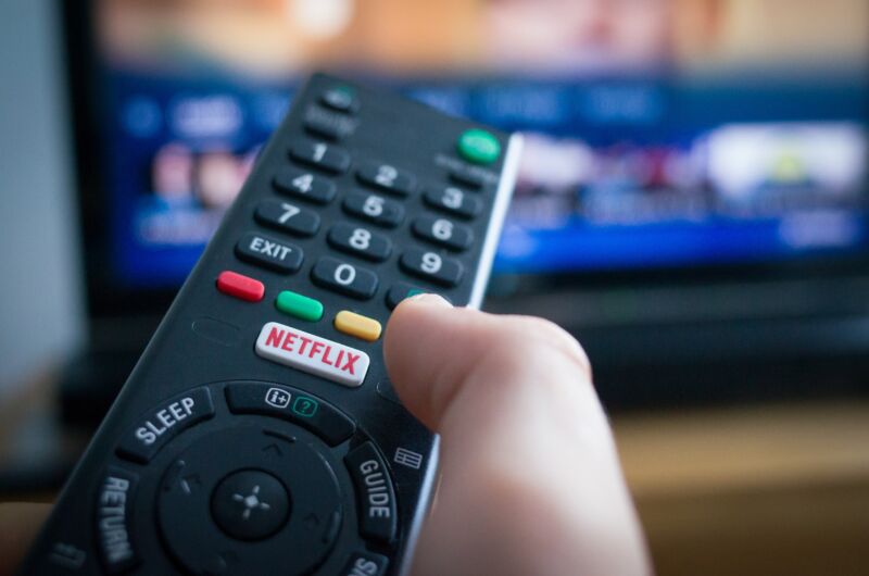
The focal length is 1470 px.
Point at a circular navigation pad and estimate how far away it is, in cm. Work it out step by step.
Location: (249, 503)
Edges: (158, 503), (340, 505)
Size in the image = √((340 - 158)² + (505 - 503)²) = 182 px
Real size ≈ 2.7 cm
Distance = focal length · real size / size in the image = 1470 · 2.7 / 182 = 21.8 cm
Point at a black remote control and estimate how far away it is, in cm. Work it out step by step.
Location: (291, 358)
Edges: (161, 571), (443, 114)
Size in the image = √((443 - 161)² + (571 - 114)²) = 537 px
Real size ≈ 8.4 cm
Distance = focal length · real size / size in the image = 1470 · 8.4 / 537 = 23.0 cm
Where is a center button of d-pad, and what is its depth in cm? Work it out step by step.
Location: (250, 504)
Edges: (211, 504), (289, 505)
Size in the image = √((289 - 211)² + (505 - 504)²) = 78 px
Real size ≈ 1.2 cm
Distance = focal length · real size / size in the image = 1470 · 1.2 / 78 = 22.6 cm
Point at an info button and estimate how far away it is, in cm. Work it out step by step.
Location: (290, 409)
Edges: (226, 388), (355, 429)
Size in the image = √((355 - 226)² + (429 - 388)²) = 135 px
Real size ≈ 2.1 cm
Distance = focal length · real size / size in the image = 1470 · 2.1 / 135 = 22.9 cm
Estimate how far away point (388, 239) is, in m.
0.255
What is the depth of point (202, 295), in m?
0.238
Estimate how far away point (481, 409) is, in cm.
19.8
